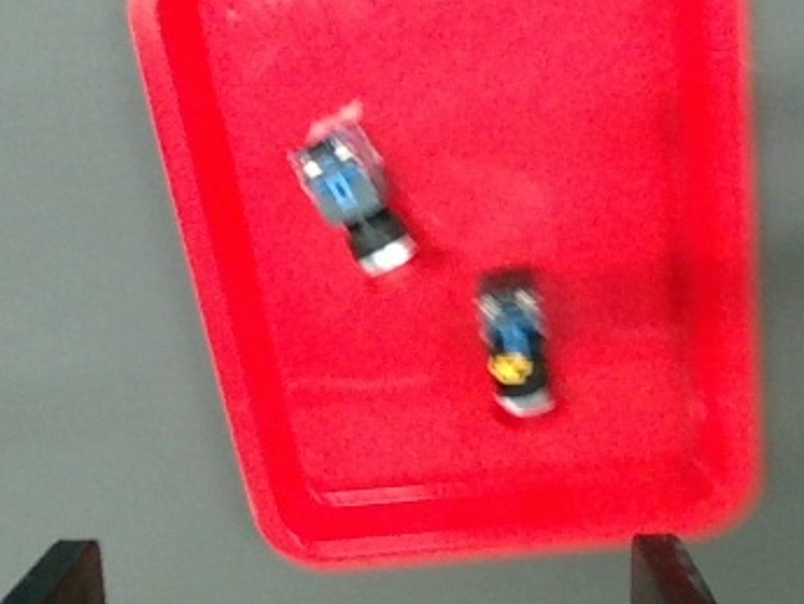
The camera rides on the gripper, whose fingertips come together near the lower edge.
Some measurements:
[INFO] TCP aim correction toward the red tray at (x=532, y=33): Right: 5.7 cm, up: 14.1 cm
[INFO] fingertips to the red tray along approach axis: 26.3 cm
